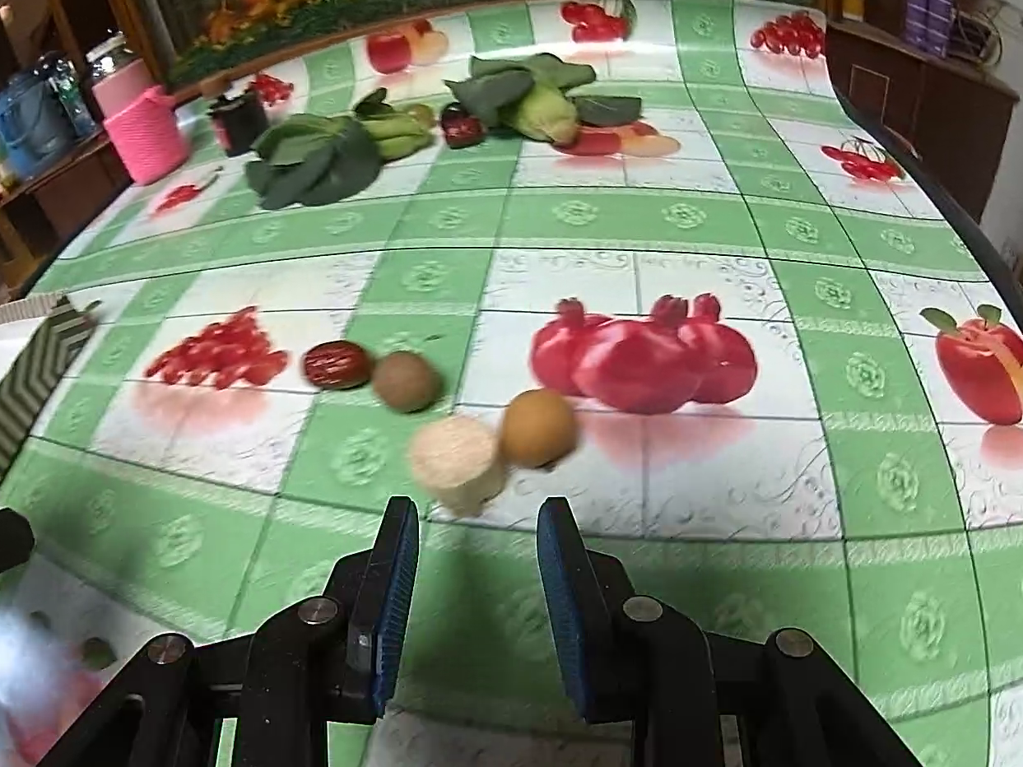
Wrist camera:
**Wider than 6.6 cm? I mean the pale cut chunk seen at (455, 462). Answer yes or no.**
No

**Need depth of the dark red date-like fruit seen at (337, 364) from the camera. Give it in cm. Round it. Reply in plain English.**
The dark red date-like fruit seen at (337, 364) is at a depth of 19 cm.

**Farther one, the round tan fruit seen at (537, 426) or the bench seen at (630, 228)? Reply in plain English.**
Between the bench seen at (630, 228) and the round tan fruit seen at (537, 426), the one that lies farther from the camera is the bench.

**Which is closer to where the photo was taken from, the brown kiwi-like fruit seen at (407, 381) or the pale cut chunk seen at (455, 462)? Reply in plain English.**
Between the brown kiwi-like fruit seen at (407, 381) and the pale cut chunk seen at (455, 462), the lens is nearest to the pale cut chunk.

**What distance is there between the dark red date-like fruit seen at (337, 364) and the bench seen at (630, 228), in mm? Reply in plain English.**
The vector from the dark red date-like fruit seen at (337, 364) to the bench seen at (630, 228) has a length of 157 mm.

